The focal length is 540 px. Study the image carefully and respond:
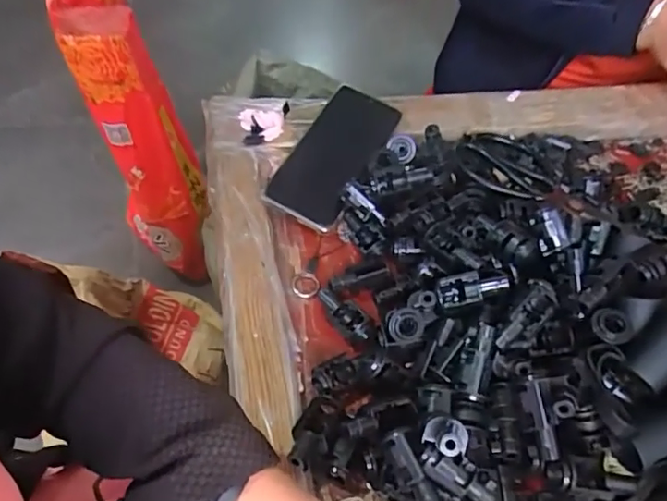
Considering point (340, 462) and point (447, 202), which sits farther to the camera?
point (447, 202)

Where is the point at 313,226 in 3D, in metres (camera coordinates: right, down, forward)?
(-0.020, -0.021, 0.502)

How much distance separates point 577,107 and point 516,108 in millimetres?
63

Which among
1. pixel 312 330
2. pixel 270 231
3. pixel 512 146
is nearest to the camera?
pixel 312 330

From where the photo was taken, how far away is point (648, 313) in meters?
0.396

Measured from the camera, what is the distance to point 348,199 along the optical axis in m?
0.497

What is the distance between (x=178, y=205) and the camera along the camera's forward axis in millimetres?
1067

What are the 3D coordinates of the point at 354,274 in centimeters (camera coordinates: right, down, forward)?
(1.6, 2.1, 45.7)

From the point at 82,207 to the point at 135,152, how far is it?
0.863m

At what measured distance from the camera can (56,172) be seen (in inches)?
65.26

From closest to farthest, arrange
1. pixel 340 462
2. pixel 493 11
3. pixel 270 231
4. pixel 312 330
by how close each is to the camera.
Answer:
pixel 340 462, pixel 312 330, pixel 270 231, pixel 493 11

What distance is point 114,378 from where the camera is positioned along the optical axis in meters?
0.266

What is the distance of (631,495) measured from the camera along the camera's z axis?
349 mm

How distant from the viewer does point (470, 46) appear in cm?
80.8

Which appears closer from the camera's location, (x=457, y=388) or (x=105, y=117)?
(x=457, y=388)

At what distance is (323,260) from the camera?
0.495m

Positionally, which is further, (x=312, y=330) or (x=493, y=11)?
(x=493, y=11)

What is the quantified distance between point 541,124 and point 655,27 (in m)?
0.150

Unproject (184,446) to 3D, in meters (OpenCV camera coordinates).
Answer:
(-0.073, 0.095, 0.254)

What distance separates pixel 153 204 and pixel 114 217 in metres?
0.675

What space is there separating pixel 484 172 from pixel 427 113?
0.093 metres

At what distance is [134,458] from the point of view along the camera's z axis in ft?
0.854

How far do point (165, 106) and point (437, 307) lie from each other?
2.381ft
